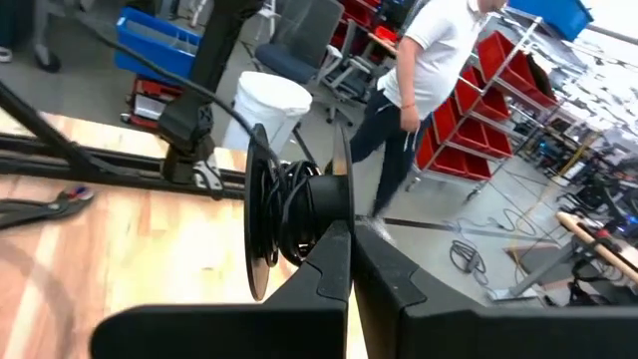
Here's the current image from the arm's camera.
Camera-to-point at 282,224 range (feet)?
0.4 feet.
Farther one, the point at 34,78 or the point at 616,113?
The point at 616,113.
Given 6.5 feet, is the point at 476,271 nearer the camera than that? Reply YES or NO.
NO.
Nearer to camera: the point at 487,176, or the point at 549,40?
The point at 549,40.
Need depth of the point at 3,279 from the camera. (in feet)
1.2 feet.
How long would a straight line from the point at 3,279 to the point at 549,40 be (feet)?
11.8 feet.
